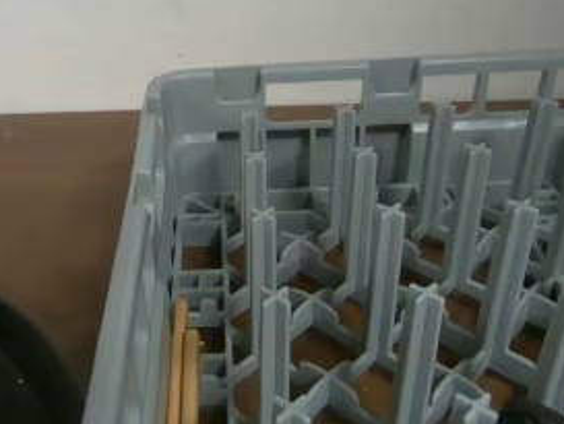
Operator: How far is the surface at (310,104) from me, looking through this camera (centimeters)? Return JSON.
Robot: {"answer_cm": 62.1}
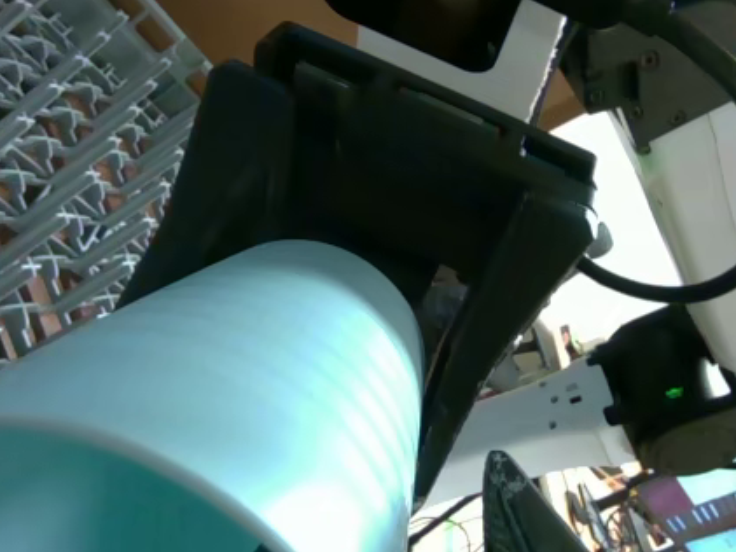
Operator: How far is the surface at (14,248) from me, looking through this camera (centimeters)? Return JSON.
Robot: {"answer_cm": 43.7}
